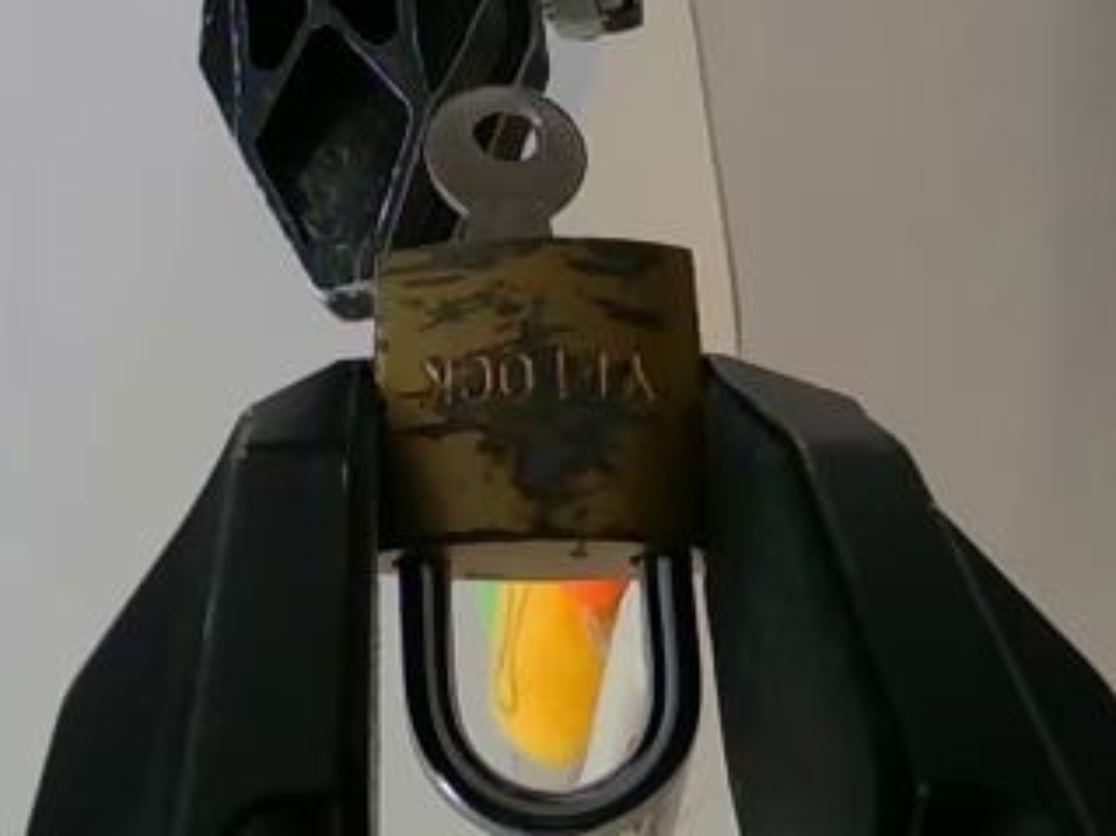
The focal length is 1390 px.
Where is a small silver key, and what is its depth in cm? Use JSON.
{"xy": [505, 159], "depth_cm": 10.9}
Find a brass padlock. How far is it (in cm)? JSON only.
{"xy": [533, 386], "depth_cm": 9.3}
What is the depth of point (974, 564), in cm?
7.2
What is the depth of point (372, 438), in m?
0.09
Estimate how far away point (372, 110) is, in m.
0.12
